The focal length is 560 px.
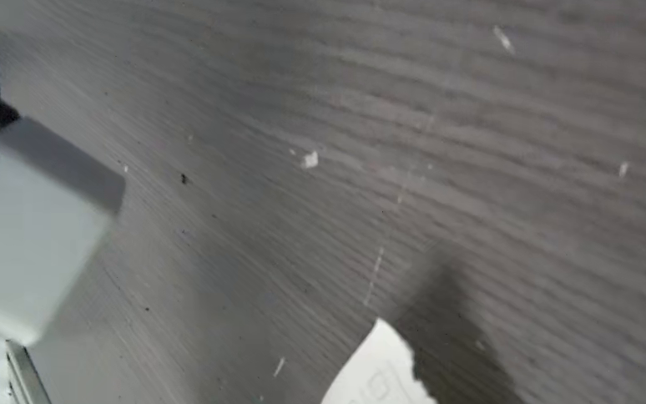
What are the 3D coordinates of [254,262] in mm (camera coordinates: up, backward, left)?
(-17, -171, 18)

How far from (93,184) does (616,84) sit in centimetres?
8.7

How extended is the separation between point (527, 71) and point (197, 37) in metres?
0.126

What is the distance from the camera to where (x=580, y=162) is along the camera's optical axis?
3.18 inches

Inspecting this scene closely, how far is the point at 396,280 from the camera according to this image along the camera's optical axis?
0.385 feet

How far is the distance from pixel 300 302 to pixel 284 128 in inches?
1.63

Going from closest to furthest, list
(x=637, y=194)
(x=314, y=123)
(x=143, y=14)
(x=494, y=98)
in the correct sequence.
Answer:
(x=637, y=194), (x=494, y=98), (x=314, y=123), (x=143, y=14)

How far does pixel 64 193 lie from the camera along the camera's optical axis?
103 millimetres

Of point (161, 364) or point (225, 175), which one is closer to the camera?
point (225, 175)

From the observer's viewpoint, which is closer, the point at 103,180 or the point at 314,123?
the point at 103,180

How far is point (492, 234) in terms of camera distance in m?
0.096

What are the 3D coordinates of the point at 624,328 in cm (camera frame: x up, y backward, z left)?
(-1.7, -7.4, -4.4)

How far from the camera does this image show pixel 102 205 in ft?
0.347

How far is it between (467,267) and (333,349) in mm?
51

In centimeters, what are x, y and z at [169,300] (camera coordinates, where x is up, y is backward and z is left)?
(-3.7, -23.3, 5.7)

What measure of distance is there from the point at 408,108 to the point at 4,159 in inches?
2.58

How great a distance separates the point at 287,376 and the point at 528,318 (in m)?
0.087

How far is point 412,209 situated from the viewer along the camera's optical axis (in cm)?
11.3

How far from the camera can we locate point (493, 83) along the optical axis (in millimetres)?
95

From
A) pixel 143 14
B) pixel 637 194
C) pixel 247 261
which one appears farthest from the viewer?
pixel 143 14

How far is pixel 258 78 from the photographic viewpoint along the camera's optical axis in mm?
162

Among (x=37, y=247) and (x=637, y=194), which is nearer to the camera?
(x=637, y=194)

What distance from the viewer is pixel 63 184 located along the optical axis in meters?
0.103
